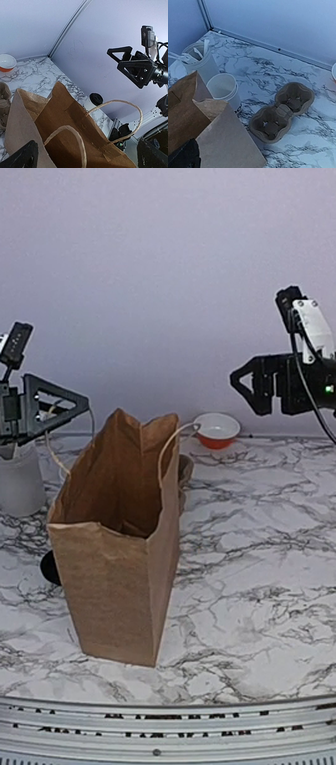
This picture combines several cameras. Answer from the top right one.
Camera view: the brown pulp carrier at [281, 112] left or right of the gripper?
Right

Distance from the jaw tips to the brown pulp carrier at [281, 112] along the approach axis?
31.4 centimeters

